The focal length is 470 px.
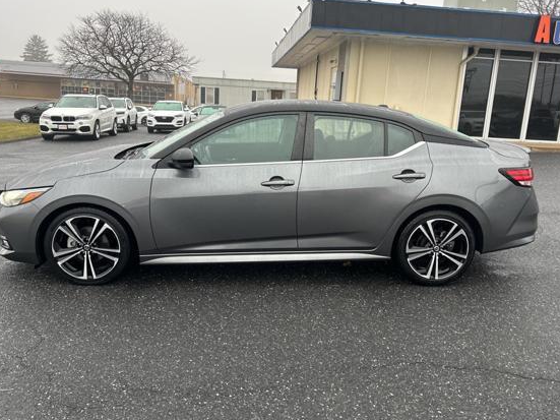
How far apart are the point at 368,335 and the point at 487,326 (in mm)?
919

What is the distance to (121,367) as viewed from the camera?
283 cm

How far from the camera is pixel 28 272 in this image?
4228 mm

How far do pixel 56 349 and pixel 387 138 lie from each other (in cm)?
297

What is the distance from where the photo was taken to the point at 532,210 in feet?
13.7

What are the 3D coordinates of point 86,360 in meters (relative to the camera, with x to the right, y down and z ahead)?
(-1.18, 0.92, 2.89)

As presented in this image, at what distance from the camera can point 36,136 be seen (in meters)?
18.0

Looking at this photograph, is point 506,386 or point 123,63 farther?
point 123,63

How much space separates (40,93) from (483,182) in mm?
77495

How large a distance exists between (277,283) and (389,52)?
1280 centimetres

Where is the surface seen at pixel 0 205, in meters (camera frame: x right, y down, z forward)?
(-2.30, -0.03, 3.87)

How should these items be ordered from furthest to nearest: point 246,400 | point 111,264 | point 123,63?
point 123,63 > point 111,264 > point 246,400

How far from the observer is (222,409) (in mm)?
2482

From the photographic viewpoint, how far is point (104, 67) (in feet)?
149

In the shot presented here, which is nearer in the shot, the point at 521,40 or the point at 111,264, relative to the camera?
the point at 111,264

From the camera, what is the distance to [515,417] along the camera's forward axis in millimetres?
2480

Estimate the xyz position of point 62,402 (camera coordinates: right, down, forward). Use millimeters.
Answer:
(-1150, 1015, 2508)

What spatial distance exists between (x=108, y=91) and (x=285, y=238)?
225 ft

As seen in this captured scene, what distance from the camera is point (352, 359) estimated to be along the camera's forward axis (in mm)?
2976

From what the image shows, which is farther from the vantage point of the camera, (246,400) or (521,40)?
(521,40)

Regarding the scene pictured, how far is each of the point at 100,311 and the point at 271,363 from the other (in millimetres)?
1425

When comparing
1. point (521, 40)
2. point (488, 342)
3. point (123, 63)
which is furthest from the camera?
point (123, 63)

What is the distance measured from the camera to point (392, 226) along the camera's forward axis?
13.0ft
